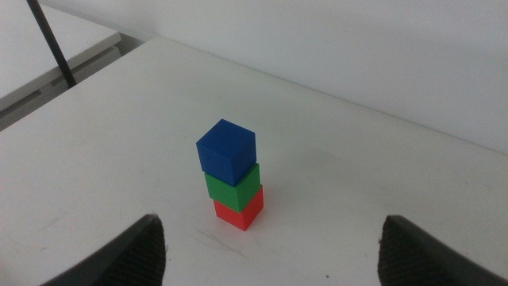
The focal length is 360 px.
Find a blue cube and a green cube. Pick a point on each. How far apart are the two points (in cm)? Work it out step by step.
Blue cube: pixel (226, 145), depth ≈ 41.1 cm
Green cube: pixel (235, 195), depth ≈ 43.9 cm
Difference across the image ≈ 6.2 cm
Depth difference = 43.9 − 41.1 = 2.8 cm
Straight-line distance = √(difference across the image² + depth difference²) = √(6.2² + 2.8²) = 6.8 cm
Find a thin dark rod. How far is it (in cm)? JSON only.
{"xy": [46, 31], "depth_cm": 71.4}
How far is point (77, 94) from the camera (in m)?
0.733
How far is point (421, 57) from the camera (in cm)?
55.9
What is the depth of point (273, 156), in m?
0.601
